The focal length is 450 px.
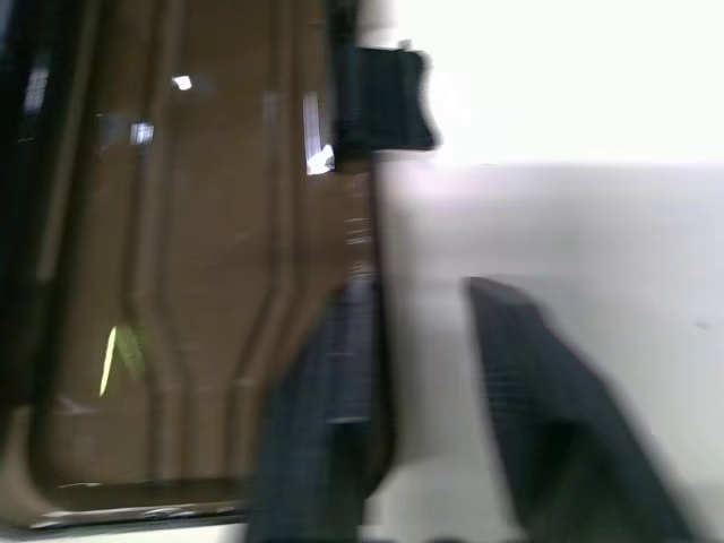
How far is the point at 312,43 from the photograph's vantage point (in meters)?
0.128

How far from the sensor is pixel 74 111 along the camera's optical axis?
0.114 m

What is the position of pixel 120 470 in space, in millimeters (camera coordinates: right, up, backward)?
(-47, -40, -89)

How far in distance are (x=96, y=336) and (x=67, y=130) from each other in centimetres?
5.5

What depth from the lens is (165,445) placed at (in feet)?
0.300

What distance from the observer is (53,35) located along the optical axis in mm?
118

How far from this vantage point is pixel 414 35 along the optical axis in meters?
0.135

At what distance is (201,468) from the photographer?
0.090m

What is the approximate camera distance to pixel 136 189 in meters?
0.111

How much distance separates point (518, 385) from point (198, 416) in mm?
65

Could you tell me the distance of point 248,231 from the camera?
0.110m

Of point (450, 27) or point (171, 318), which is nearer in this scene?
point (171, 318)

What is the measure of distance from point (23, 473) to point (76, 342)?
2.6 cm

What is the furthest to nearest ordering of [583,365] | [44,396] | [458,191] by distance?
1. [458,191]
2. [44,396]
3. [583,365]

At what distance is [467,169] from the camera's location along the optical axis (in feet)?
0.398

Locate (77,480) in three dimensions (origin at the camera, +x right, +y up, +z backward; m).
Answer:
(-0.055, -0.042, -0.088)

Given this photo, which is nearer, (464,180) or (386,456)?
(386,456)

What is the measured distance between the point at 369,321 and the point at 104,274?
0.218 ft

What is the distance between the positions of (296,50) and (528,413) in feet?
0.371

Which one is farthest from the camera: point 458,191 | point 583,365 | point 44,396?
point 458,191

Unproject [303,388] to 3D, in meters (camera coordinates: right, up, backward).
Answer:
(-0.008, -0.018, -0.067)

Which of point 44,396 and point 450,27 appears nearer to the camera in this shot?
point 44,396
